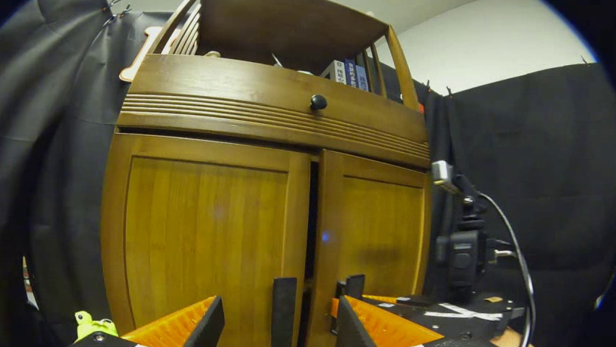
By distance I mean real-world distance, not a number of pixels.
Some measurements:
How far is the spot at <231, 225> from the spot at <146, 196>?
10.9 centimetres.
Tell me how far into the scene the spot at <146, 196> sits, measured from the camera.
22.0 centimetres.
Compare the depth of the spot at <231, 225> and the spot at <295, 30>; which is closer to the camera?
The spot at <231, 225>.
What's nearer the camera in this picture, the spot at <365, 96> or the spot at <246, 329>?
The spot at <246, 329>.
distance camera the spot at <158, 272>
20.8 centimetres.
